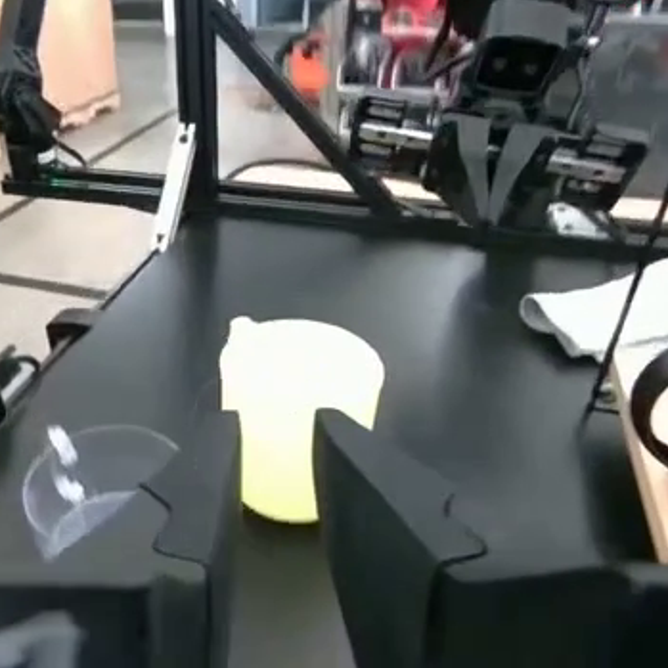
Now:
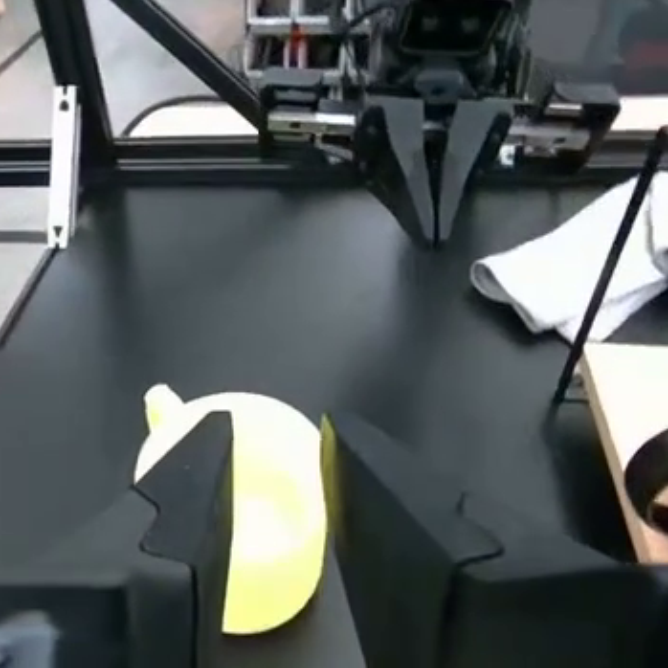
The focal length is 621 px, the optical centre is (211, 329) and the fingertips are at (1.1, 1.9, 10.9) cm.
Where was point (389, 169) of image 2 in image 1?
[456, 174]
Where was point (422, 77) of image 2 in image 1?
[488, 105]
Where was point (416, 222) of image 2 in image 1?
[473, 207]
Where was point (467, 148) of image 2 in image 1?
[519, 157]
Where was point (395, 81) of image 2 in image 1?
[467, 107]
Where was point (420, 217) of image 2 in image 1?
[476, 203]
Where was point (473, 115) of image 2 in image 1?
[525, 135]
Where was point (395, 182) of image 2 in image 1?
[459, 184]
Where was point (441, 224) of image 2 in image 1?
[491, 207]
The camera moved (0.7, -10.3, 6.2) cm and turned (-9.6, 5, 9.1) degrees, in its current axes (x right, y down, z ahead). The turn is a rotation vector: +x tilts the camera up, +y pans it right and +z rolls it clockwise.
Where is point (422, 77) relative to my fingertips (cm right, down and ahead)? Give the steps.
Match in image 1: (488, 105)
Lens distortion: small
With the camera's turn undone = (488, 105) rotated by (9.6, -5, -9.1) degrees = (397, -51)
Parallax in y = -51 − 77 = -128 px
Pixels from centre = -51 − 329 = -380 px
Depth = (focal length × move down − pixels from centre × move ahead) ÷ parallax = (621 × (-10.3) − (-380) × 6.2) ÷ (-128) = (-6396.3 − (-2356)) ÷ (-128) = -4040.3 ÷ (-128) = 31.6 cm
Right of the camera = (x − centre x) × depth ÷ focal length = (422 − 211) × 31.6 ÷ 621 = 10.7 cm
Down from the camera = (y − centre y) × depth ÷ focal length = (77 − 329) × 31.6 ÷ 621 = -12.8 cm
Offset = (right, down, depth) − fingertips = (10.7, -12.8, 31.6) − (1.1, 1.9, 10.9) = (9.6, -14.7, 20.7) cm
Between the fingers? no
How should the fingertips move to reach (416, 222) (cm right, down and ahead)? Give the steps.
Match in image 1: (473, 207)
Lens distortion: small
With the camera's turn undone = (473, 207) rotated by (9.6, -5, -9.1) degrees = (392, 63)
Parallax in y = 63 − 222 = -159 px
Pixels from centre = 63 − 329 = -266 px
Depth = (focal length × move down − pixels from centre × move ahead) ÷ parallax = (621 × (-10.3) − (-266) × 6.2) ÷ (-159) = (-6396.3 − (-1649.2)) ÷ (-159) = -4747.1 ÷ (-159) = 29.9 cm
Right of the camera = (x − centre x) × depth ÷ focal length = (416 − 211) × 29.9 ÷ 621 = 9.9 cm
Down from the camera = (y − centre y) × depth ÷ focal length = (222 − 329) × 29.9 ÷ 621 = -5.2 cm
Offset = (right, down, depth) − fingertips = (9.9, -5.2, 29.9) − (1.1, 1.9, 10.9) = (8.8, -7.1, 19.0) cm
Between the fingers? no
